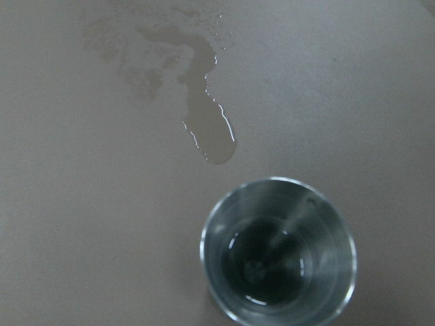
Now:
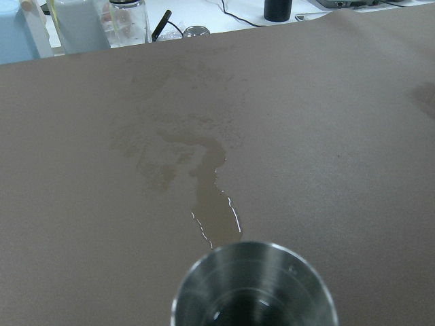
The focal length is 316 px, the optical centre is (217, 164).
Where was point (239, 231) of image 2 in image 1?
[233, 142]
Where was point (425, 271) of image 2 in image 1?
[405, 177]
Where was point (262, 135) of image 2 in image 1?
[254, 34]
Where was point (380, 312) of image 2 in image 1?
[362, 214]
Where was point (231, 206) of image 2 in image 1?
[224, 116]
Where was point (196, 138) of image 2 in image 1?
[181, 36]
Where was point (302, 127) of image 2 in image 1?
[297, 24]
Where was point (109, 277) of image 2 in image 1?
[106, 190]
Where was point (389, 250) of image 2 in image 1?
[376, 158]
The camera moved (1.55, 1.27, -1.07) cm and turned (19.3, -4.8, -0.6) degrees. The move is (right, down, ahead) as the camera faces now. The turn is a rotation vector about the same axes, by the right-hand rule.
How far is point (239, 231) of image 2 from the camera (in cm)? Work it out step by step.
In image 1: (233, 142)
Lens distortion: small
Corrected for the turn = (233, 142) rotated by (-19.3, 4.8, 0.6) degrees = (261, 251)
Shift in x = 261 − 239 = 22 px
Pixels from centre = 261 − 217 = 44 px
Depth = (focal length × move right − pixels from centre × move ahead) ÷ shift = (316 × 1.55 − 44 × (-1.07)) ÷ 22 = (489.8 − (-47.08)) ÷ 22 = 536.88 ÷ 22 = 24.4 cm
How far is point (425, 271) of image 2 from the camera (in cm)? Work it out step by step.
In image 1: (405, 177)
Lens distortion: small
Corrected for the turn = (405, 177) rotated by (-19.3, 4.8, 0.6) degrees = (459, 296)
Shift in x = 459 − 425 = 34 px
Pixels from centre = 459 − 217 = 242 px
Depth = (focal length × move right − pixels from centre × move ahead) ÷ shift = (316 × 1.55 − 242 × (-1.07)) ÷ 34 = (489.8 − (-258.94)) ÷ 34 = 748.74 ÷ 34 = 22.0 cm
